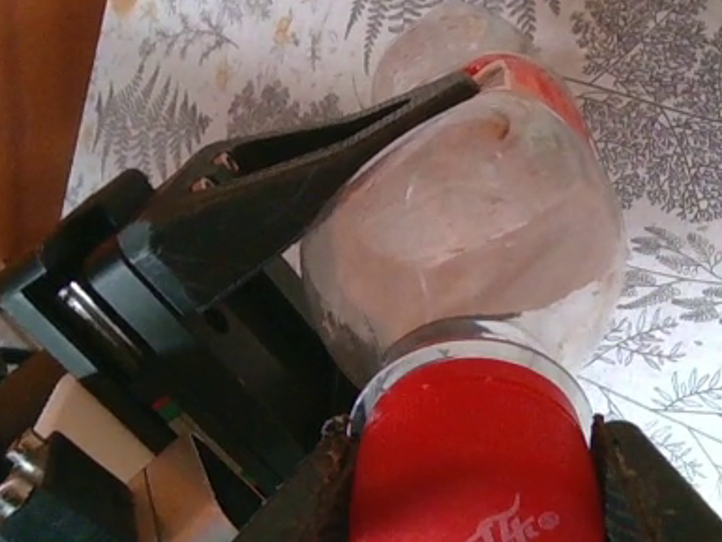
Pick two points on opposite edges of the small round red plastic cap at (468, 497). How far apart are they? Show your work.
Real span ≈ 2.9 cm
Endpoints: (353, 497), (599, 497)
Span in the image = 599 − 353 = 246 px
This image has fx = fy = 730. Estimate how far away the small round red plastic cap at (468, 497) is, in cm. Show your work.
Depth = focal length × real span / span in the image = 730 × 2.9 / 246 = 8.6 cm
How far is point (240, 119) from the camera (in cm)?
47.0
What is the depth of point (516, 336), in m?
0.10
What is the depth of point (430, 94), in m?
0.16
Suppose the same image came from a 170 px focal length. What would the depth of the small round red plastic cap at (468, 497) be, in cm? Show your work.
Depth = focal length × real span / span in the image = 170 × 2.9 / 246 = 2.0 cm
